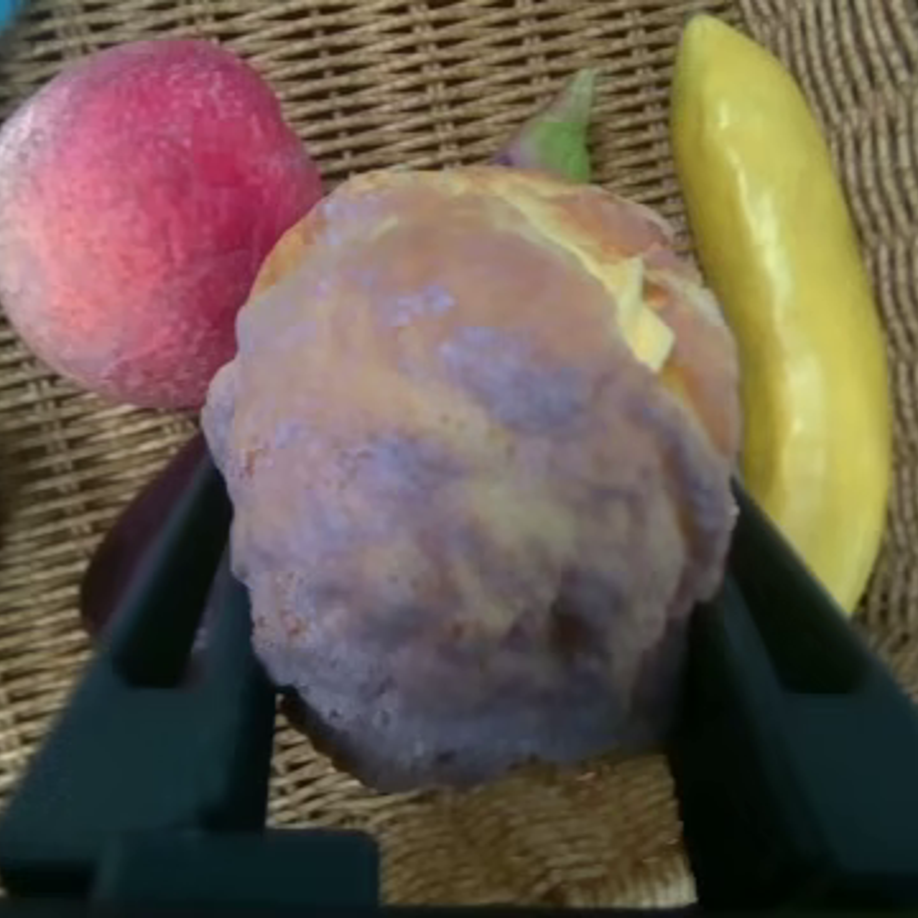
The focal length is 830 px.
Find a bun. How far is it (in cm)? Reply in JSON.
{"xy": [478, 473], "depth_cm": 8.5}
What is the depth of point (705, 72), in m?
0.20
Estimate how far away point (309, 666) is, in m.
0.09
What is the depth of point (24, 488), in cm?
20.1
